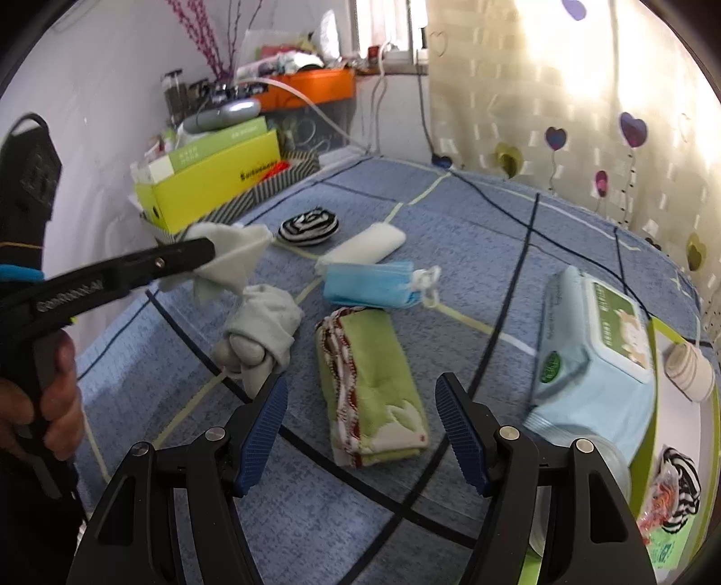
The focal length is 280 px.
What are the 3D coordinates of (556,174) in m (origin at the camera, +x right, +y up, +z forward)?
(0.356, 0.239, 0.367)

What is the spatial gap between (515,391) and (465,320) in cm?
7.5

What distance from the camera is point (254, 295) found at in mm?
207

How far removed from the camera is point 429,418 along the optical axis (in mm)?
172

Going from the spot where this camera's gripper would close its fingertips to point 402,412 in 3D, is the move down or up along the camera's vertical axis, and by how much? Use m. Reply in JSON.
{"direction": "down", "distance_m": 0.025}

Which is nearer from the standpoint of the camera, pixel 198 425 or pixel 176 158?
pixel 198 425

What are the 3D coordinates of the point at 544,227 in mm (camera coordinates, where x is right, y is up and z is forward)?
(274, 117, 334)

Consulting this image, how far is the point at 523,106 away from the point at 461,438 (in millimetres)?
511

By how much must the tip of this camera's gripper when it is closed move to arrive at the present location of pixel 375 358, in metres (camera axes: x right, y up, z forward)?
(0.009, 0.002, 0.049)

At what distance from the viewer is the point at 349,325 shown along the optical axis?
19.3cm

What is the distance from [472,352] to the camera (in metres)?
0.205

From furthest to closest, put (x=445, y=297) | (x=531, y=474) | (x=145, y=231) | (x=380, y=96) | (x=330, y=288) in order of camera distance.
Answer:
1. (x=145, y=231)
2. (x=380, y=96)
3. (x=445, y=297)
4. (x=330, y=288)
5. (x=531, y=474)

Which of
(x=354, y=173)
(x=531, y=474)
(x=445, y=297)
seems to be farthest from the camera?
(x=354, y=173)

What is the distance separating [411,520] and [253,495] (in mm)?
100

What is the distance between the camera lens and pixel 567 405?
0.399 feet

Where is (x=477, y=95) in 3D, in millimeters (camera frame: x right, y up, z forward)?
(201, 361, 341)

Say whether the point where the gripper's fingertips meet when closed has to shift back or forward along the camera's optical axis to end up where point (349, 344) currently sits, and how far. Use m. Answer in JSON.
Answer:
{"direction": "forward", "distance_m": 0.048}

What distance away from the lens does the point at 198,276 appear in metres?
0.148

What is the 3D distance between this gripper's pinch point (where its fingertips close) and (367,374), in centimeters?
3.9

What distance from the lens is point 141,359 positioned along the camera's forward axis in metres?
0.210

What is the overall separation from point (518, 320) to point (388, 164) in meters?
0.398

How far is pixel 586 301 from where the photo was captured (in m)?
0.152

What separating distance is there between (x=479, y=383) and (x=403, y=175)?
388mm

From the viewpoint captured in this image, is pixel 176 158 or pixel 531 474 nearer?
pixel 531 474

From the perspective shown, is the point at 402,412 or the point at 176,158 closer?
the point at 402,412

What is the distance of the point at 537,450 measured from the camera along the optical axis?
61 millimetres

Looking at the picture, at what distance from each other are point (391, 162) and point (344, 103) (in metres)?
0.248
